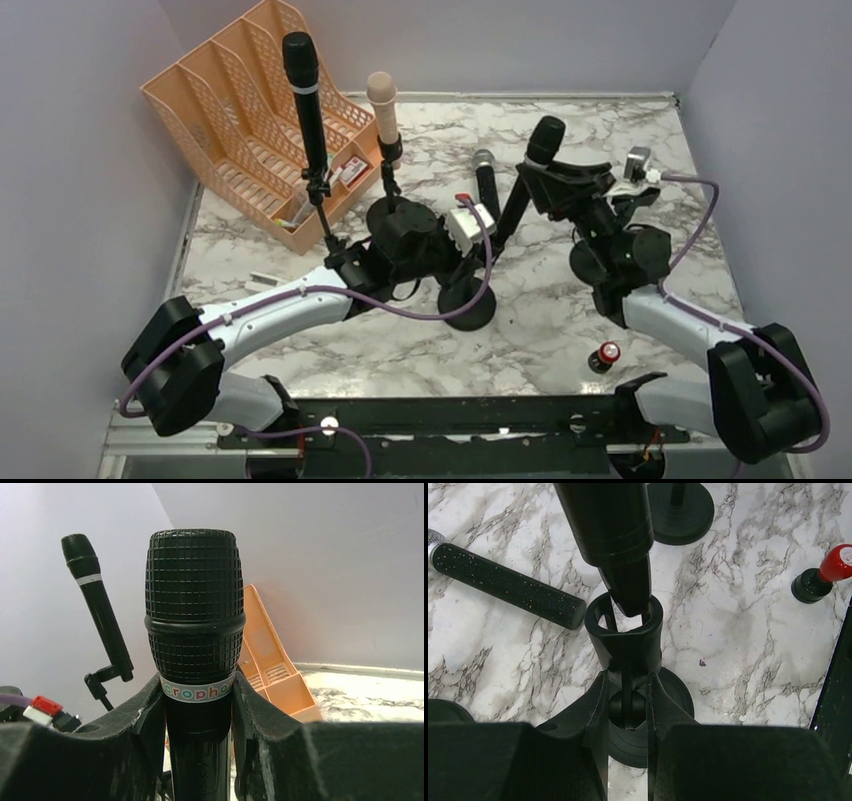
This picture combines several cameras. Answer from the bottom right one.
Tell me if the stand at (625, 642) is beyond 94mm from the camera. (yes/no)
Yes
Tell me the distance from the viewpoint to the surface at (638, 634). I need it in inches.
4.8in from the camera.
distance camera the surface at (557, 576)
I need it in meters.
It's about 0.341m away.
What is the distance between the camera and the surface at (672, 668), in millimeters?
About 310mm from the camera.
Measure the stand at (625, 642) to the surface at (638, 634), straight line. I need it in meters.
Just about 0.007m.
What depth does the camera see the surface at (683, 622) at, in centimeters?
The camera is 32.6cm from the surface at (683, 622).
